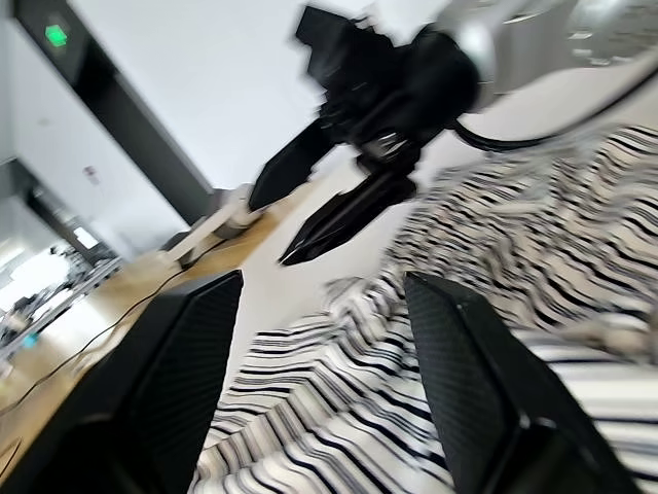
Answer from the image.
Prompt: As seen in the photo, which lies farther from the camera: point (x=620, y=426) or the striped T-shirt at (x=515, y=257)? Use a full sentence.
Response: In this photo, of point (x=620, y=426) and the striped T-shirt at (x=515, y=257), the more distant one is the striped T-shirt at (x=515, y=257).

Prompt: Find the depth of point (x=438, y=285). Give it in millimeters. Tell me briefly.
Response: The camera is separated from point (x=438, y=285) by 82 mm.

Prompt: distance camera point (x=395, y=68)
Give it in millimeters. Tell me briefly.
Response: The camera is separated from point (x=395, y=68) by 176 mm.

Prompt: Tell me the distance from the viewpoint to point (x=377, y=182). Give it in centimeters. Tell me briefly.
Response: Point (x=377, y=182) lies at roughly 18.7 cm from the camera.

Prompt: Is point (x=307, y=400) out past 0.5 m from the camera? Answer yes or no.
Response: no

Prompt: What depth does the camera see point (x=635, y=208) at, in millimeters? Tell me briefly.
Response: Measured from the camera, point (x=635, y=208) is 184 mm away.

